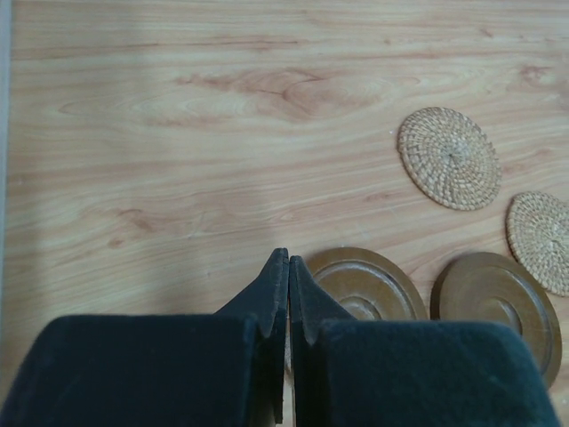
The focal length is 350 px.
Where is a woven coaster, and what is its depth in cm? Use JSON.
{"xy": [449, 157], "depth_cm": 31.9}
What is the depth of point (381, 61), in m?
0.34
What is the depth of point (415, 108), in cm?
33.4
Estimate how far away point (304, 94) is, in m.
0.30
